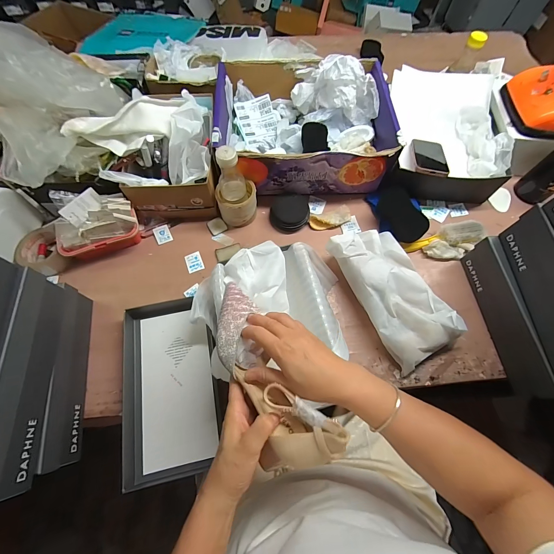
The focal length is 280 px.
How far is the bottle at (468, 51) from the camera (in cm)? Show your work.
Edge pixels: (483, 31), (457, 72)
Physical size ~ 12.3 cm
Apparent size = sqrt((483 - 457)**2 + (72 - 31)**2) = 49 px
Distance from the camera = focal length * physical size / apparent size = 280 * 12.3 / 49 = 70.3 cm
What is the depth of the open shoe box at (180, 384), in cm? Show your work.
Edge pixels: (173, 299), (173, 480)
Physical size ~ 33.8 cm
Apparent size = 480 - 299 = 181 px
Distance from the camera = focal length * physical size / apparent size = 280 * 33.8 / 181 = 52.3 cm
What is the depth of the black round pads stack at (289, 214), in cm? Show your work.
Edge pixels: (269, 214), (310, 214)
Physical size ~ 9.8 cm
Apparent size = 310 - 269 = 41 px
Distance from the camera = focal length * physical size / apparent size = 280 * 9.8 / 41 = 66.9 cm
